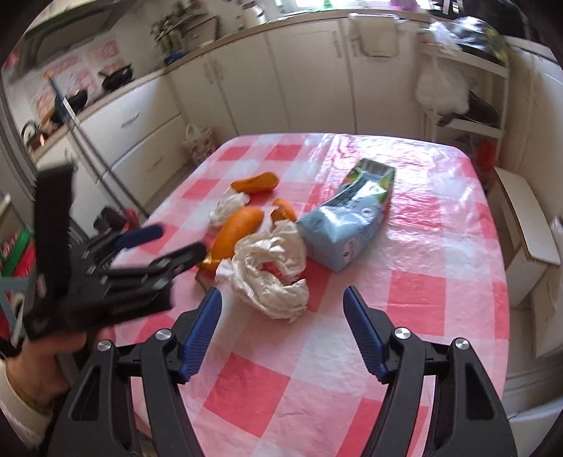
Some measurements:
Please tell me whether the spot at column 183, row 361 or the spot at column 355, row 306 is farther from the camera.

spot at column 355, row 306

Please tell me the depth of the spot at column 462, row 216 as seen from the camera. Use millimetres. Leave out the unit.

189

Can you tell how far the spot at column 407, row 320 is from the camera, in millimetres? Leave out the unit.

143

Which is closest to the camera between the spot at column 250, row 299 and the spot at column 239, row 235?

spot at column 250, row 299

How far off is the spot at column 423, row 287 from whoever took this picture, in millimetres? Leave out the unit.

156

